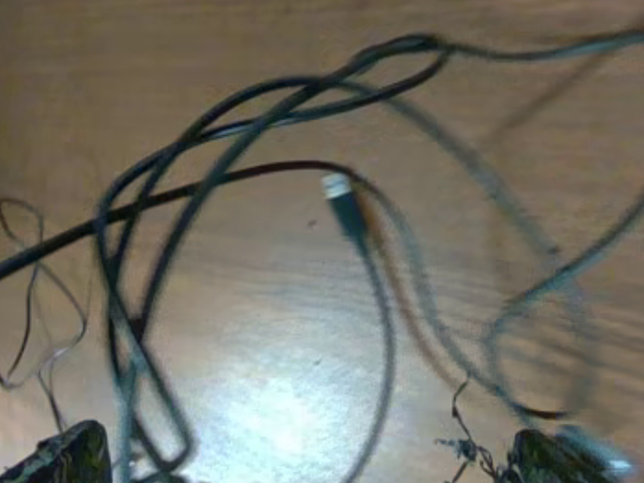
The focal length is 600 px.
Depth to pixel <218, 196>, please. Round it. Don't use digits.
forty-one centimetres
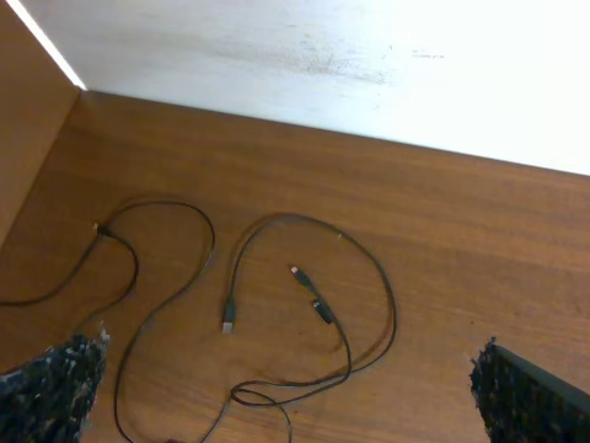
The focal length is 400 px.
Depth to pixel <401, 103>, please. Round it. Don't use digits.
fifty-three centimetres
